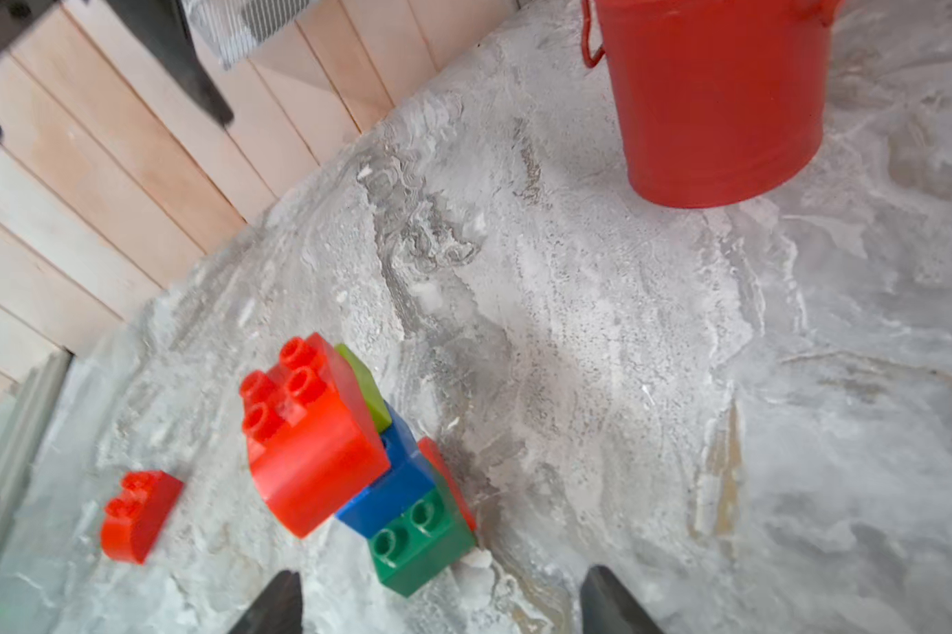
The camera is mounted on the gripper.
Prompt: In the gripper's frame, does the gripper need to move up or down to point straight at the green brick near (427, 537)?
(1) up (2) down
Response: 2

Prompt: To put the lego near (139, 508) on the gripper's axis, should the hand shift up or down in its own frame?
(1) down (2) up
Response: 1

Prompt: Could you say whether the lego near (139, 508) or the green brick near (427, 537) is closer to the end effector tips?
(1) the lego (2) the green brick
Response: 2

